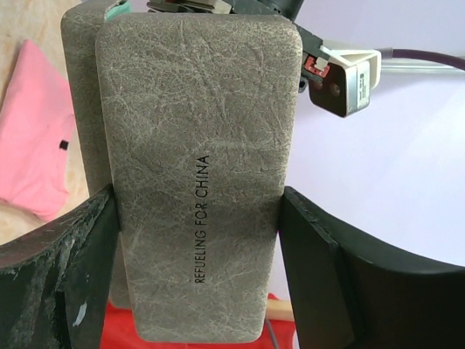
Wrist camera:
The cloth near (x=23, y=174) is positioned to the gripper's left.
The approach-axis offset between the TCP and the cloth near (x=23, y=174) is 206 mm.
